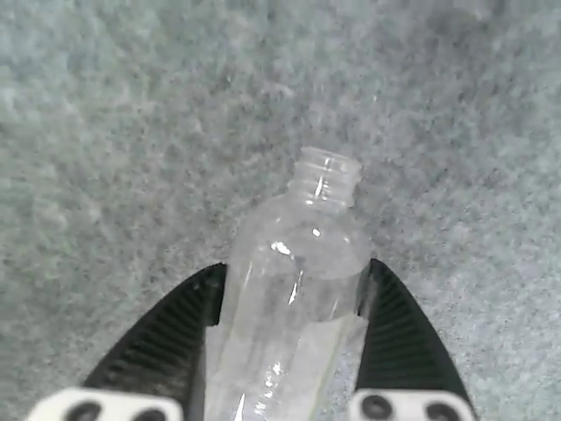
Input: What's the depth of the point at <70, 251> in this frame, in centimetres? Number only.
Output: 13.9
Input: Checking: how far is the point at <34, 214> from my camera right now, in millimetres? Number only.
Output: 133
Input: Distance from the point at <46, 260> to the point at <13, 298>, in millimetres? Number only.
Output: 19
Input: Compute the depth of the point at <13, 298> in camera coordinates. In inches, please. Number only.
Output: 5.6
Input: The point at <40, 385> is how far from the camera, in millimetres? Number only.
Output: 156
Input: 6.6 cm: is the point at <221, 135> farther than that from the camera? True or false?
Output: true
